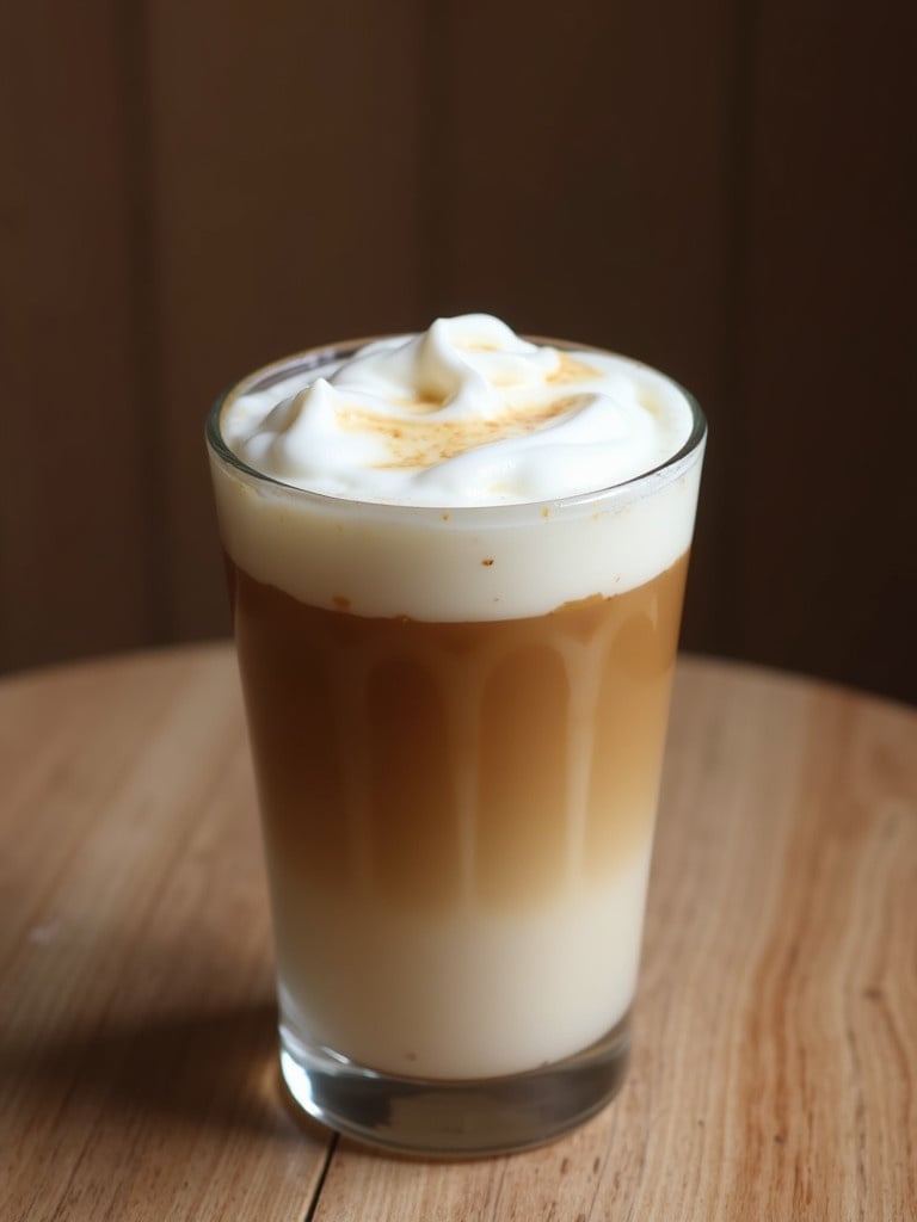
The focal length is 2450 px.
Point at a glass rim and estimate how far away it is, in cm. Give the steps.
Pixel: (455, 511)
Edge pixels: (205, 426), (697, 456)
Size in the image = √((697 - 205)² + (456 - 426)²) = 493 px
Real size ≈ 8.3 cm
Depth = focal length × real size / size in the image = 2450 × 8.3 / 493 = 41.2 cm
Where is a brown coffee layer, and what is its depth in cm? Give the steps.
Pixel: (457, 744)
Edge pixels: (256, 751), (663, 735)
Size in the image = √((663 - 256)² + (751 - 735)²) = 407 px
Real size ≈ 7.0 cm
Depth = focal length × real size / size in the image = 2450 × 7.0 / 407 = 42.1 cm
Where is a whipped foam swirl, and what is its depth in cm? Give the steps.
Pixel: (460, 420)
Edge pixels: (225, 427), (691, 417)
Size in the image = √((691 - 225)² + (427 - 417)²) = 466 px
Real size ≈ 8.0 cm
Depth = focal length × real size / size in the image = 2450 × 8.0 / 466 = 42.1 cm
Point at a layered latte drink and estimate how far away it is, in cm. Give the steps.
Pixel: (454, 707)
Edge pixels: (448, 1147), (460, 321)
Size in the image = √((460 - 448)² + (1147 - 321)²) = 826 px
Real size ≈ 14.2 cm
Depth = focal length × real size / size in the image = 2450 × 14.2 / 826 = 42.1 cm
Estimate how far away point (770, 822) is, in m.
0.555
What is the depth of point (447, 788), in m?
0.417
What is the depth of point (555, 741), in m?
0.419
